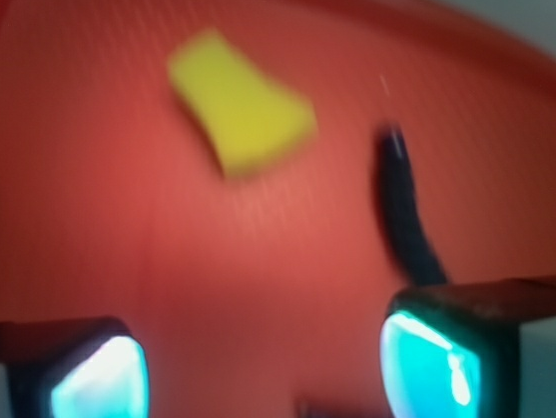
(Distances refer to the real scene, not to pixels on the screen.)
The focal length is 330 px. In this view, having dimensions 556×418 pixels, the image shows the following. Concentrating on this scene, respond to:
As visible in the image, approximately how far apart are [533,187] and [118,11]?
0.803 ft

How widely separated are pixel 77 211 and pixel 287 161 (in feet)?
0.332

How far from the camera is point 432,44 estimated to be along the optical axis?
0.181m

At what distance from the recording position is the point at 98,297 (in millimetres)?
144

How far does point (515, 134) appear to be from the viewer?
7.38 inches

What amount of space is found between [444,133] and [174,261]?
156 mm

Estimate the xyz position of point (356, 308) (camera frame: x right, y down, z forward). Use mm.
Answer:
(40, 50, 163)

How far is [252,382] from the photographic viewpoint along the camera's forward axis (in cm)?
15.3

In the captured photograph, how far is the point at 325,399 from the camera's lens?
0.516 feet

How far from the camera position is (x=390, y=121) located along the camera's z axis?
0.174 metres

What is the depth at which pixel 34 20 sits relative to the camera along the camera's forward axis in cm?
14.7

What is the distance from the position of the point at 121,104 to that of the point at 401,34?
150 millimetres

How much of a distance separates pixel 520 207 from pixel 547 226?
0.023 metres

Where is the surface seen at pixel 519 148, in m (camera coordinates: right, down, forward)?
(0.141, -0.036, 0.187)

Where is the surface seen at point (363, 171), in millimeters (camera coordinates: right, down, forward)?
(44, -19, 170)

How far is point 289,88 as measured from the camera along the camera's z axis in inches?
6.53

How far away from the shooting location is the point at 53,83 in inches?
5.79

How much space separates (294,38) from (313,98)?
0.032m
